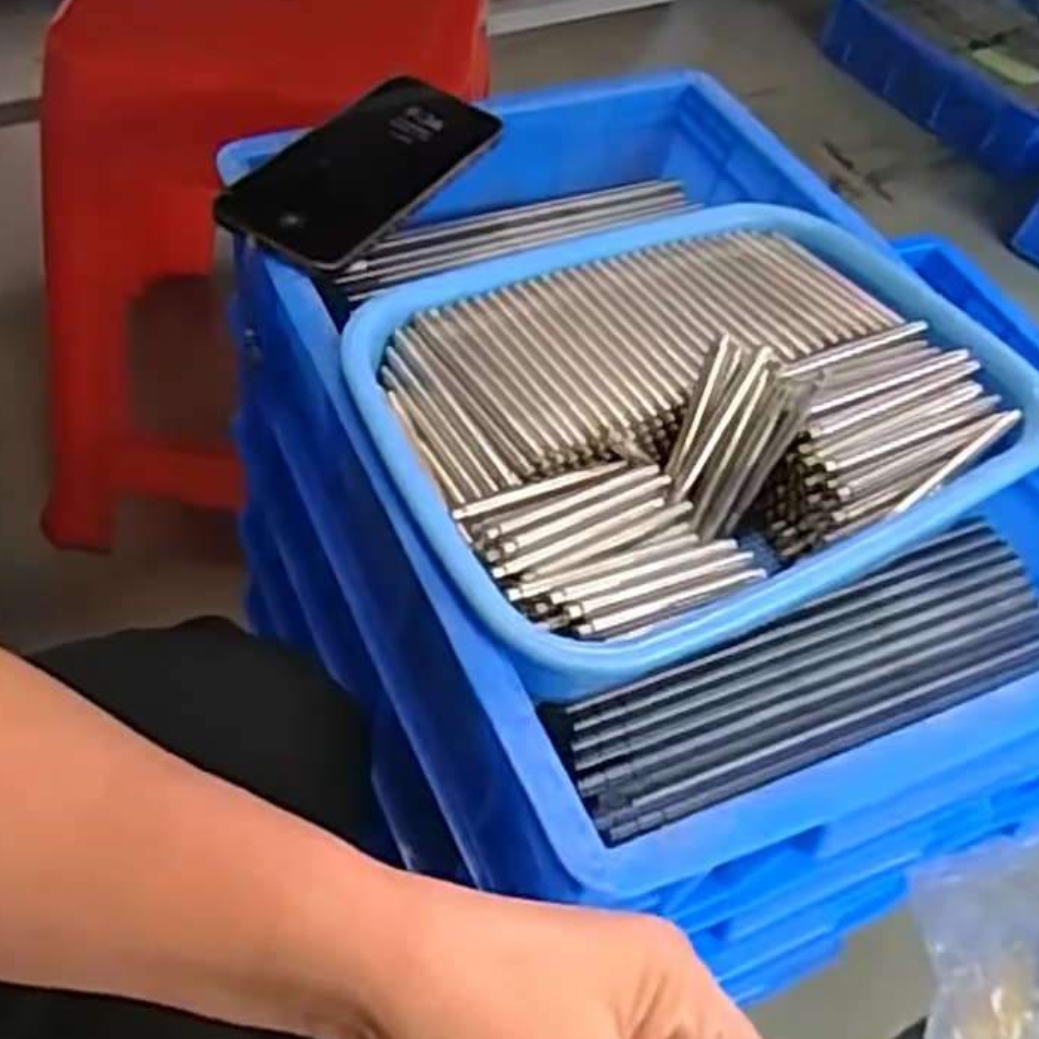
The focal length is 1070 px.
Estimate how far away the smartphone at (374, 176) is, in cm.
54.5
